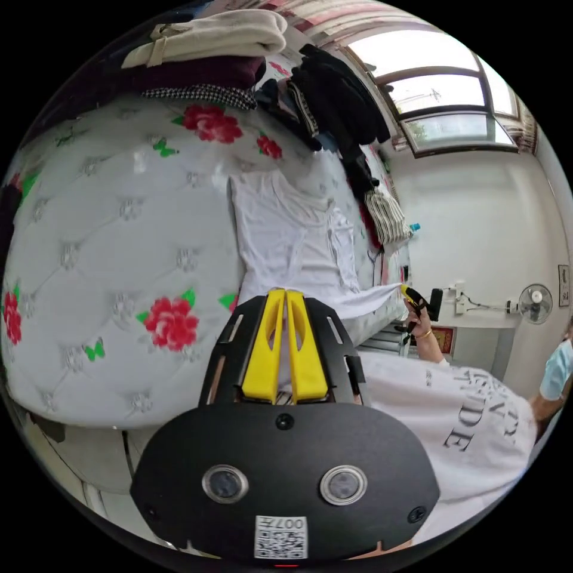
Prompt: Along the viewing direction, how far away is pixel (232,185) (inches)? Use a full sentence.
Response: The camera is separated from pixel (232,185) by 11 inches.

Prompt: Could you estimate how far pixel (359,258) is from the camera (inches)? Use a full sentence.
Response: In camera coordinates, pixel (359,258) has a depth of 26 inches.

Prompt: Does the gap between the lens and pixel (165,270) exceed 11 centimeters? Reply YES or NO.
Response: YES

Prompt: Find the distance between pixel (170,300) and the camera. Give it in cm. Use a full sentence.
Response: Pixel (170,300) appears at a camera distance of 21 centimeters.

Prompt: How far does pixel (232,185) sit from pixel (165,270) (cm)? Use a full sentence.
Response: The 3D distance between pixel (165,270) and pixel (232,185) comes to 20 centimeters.

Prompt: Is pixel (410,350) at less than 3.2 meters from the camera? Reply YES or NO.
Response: YES

